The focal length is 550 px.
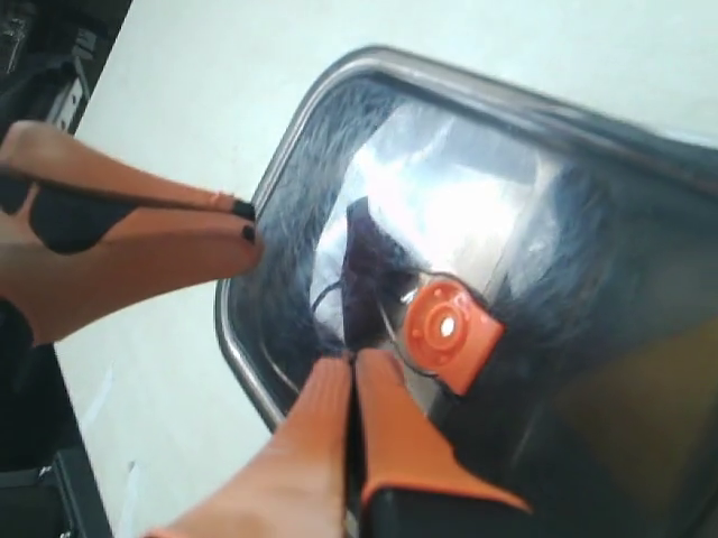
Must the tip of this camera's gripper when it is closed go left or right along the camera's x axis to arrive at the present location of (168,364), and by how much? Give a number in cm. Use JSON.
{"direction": "left", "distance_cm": 15.3}

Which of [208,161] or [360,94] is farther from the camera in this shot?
[208,161]

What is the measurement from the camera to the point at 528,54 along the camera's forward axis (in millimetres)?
276

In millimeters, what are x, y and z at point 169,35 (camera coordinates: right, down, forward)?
(-219, -246, 651)

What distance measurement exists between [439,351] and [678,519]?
3.05 inches

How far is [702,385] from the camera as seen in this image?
0.139 metres

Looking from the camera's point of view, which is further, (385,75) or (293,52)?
(293,52)

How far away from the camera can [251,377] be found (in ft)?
0.841

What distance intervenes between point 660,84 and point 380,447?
8.31 inches

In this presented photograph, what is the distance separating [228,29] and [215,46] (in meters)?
0.022

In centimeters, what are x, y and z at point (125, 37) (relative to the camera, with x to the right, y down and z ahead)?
(-32.3, -29.0, 77.5)

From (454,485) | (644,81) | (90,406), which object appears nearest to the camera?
(454,485)

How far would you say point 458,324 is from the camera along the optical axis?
182 mm

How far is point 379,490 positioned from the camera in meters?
0.069

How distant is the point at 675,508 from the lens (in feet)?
0.441

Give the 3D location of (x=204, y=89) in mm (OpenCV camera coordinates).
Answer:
(-148, -153, 540)

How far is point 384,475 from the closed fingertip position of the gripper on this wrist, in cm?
4.8

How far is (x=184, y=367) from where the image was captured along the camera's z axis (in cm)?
43.5

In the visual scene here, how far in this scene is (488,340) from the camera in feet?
0.570

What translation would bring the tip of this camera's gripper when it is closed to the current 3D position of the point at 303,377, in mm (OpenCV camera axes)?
(-22, 24, 115)

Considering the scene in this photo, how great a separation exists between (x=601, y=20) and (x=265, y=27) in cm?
31.1

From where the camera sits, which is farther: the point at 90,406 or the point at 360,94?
the point at 90,406

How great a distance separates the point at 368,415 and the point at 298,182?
20.2cm

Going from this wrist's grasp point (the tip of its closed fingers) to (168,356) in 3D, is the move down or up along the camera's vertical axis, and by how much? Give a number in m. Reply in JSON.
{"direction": "down", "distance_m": 0.059}

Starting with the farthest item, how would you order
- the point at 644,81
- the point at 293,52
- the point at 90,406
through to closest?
the point at 90,406
the point at 293,52
the point at 644,81

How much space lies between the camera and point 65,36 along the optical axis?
1634 millimetres

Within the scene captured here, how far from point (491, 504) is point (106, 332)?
0.564 metres
